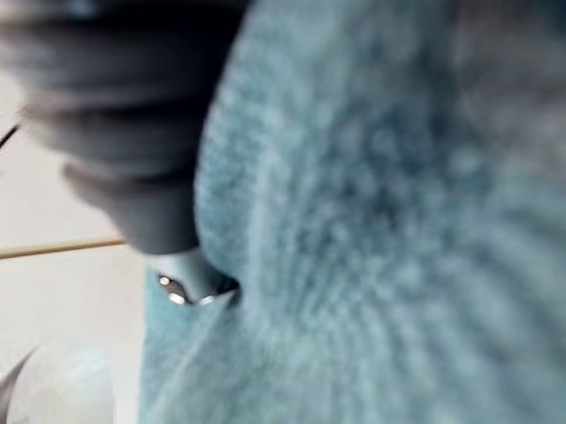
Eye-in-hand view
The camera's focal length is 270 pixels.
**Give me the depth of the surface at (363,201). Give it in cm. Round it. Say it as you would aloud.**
seven centimetres

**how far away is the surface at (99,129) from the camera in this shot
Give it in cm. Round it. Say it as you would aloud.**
six centimetres

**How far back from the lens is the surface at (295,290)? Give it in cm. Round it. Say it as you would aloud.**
eight centimetres

